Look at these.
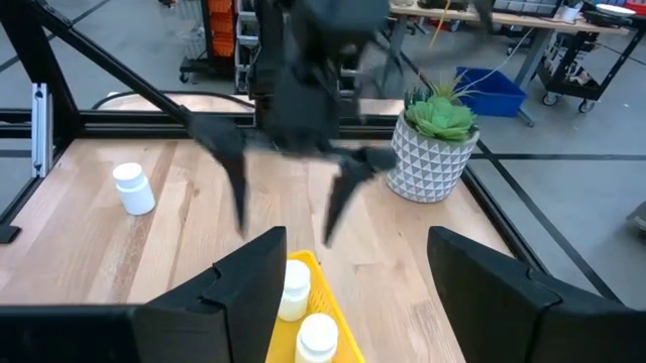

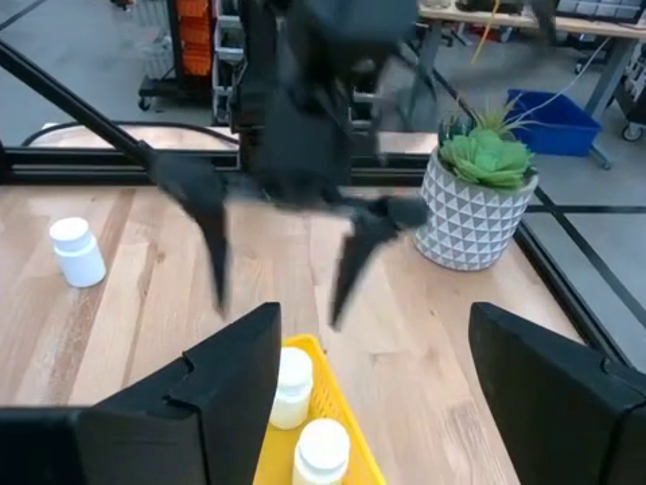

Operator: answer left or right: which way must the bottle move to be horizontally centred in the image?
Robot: Right.
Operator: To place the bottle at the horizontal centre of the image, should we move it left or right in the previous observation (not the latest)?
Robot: Right.
